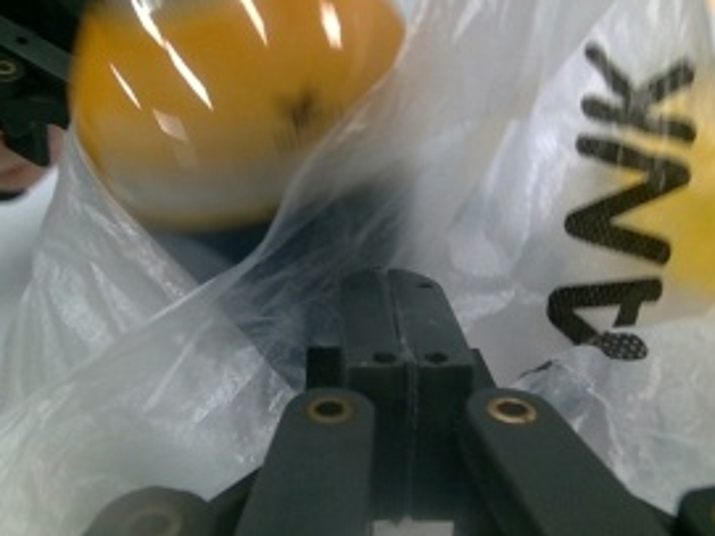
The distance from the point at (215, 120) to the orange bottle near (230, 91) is 0.2 in.
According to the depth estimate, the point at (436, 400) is 3.1 in from the camera.
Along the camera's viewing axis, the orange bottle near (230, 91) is 2.7 in out.
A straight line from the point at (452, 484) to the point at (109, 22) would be 3.2 in long.
